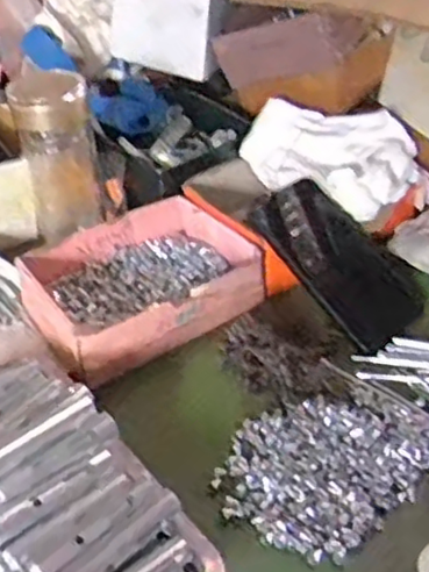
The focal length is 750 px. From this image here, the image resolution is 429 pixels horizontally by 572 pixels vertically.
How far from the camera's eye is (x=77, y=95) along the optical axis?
63.6cm

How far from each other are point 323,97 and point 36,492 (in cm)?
46.3

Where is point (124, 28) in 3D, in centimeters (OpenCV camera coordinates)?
(-9.7, -27.8, 79.2)

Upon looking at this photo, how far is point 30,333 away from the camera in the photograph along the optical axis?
64.9cm

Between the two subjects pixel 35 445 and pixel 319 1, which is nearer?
pixel 35 445

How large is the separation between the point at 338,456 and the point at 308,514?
0.166 ft

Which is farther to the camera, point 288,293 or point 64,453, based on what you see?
point 288,293

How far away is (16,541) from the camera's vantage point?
1.526 ft

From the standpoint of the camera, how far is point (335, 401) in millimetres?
573

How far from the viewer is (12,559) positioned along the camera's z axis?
18.04 inches

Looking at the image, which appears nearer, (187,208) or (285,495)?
(285,495)

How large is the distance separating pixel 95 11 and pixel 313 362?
48.3 centimetres

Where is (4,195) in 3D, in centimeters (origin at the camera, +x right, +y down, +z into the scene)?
(-19.6, -8.5, 70.3)

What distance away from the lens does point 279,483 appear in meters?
0.519

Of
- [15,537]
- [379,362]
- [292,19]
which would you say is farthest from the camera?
[292,19]

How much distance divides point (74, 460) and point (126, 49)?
488mm

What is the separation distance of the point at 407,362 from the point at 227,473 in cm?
17.3

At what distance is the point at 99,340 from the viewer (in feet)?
1.906

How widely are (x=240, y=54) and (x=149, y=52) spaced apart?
4.74 inches

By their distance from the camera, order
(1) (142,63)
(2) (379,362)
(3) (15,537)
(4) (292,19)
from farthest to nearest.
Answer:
(1) (142,63)
(4) (292,19)
(2) (379,362)
(3) (15,537)

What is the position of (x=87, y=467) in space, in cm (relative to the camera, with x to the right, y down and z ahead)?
(-8.0, 11.4, 49.5)

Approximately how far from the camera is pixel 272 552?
490 millimetres

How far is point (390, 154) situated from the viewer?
2.259 feet
